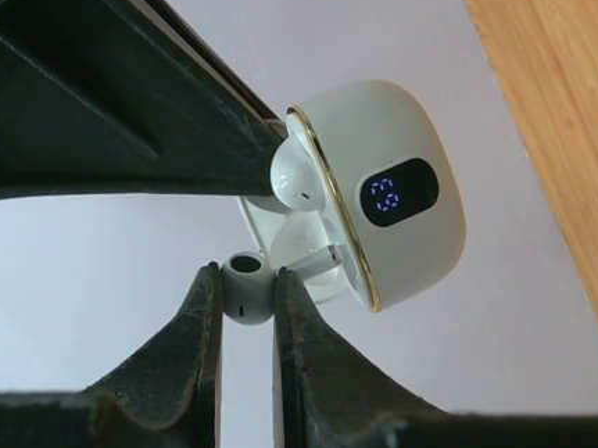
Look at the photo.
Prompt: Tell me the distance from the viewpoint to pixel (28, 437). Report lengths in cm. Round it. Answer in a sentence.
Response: Seen from the camera, pixel (28, 437) lies at a depth of 3 cm.

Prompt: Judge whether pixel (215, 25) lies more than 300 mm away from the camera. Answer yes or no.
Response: yes

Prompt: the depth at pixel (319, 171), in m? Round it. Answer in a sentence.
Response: Seen from the camera, pixel (319, 171) lies at a depth of 0.14 m.

